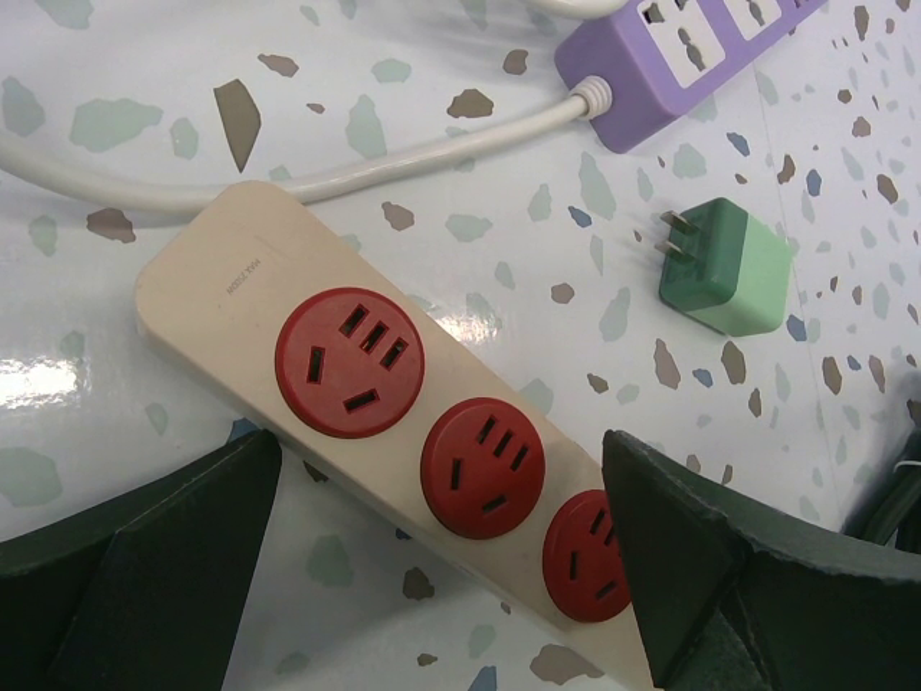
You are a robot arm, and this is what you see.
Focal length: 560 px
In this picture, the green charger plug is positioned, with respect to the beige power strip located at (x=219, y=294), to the right.
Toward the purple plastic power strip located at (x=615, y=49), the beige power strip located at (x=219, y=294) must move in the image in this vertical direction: up.
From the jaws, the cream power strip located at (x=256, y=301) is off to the left as seen in the photo.
